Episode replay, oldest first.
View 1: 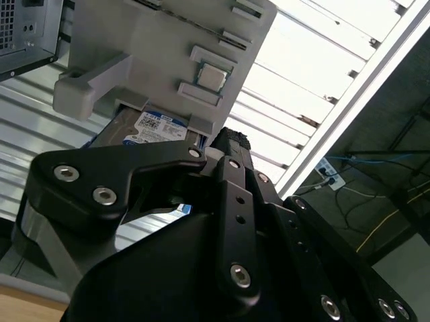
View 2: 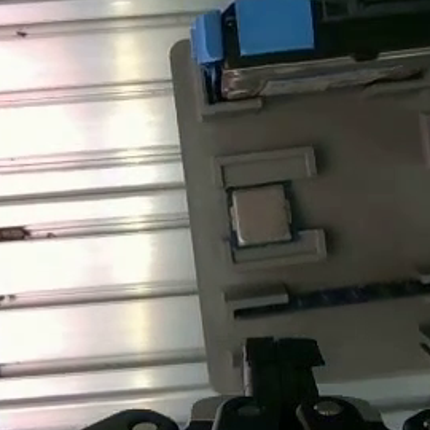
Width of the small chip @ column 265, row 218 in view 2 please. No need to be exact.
about 3 centimetres

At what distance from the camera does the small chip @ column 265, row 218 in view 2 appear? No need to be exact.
about 36 centimetres

